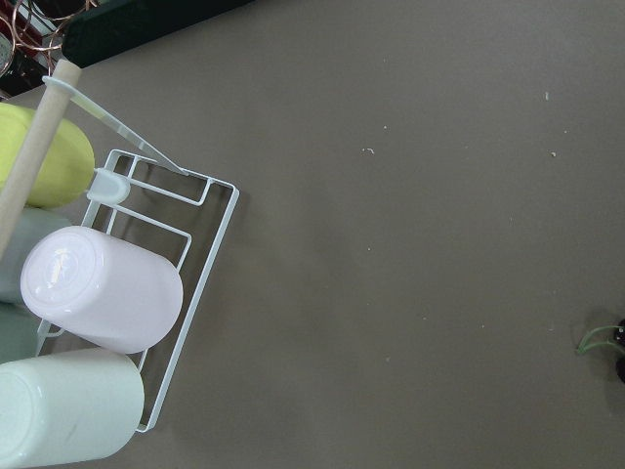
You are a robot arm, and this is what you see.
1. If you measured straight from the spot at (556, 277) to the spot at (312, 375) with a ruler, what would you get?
22.1 centimeters.
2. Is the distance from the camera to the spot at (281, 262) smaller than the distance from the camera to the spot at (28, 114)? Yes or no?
No.
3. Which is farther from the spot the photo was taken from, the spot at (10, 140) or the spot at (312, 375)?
The spot at (312, 375).
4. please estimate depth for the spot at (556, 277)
38.0 centimeters.
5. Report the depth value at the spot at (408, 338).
38.5 centimeters.
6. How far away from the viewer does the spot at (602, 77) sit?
40.7 centimeters.
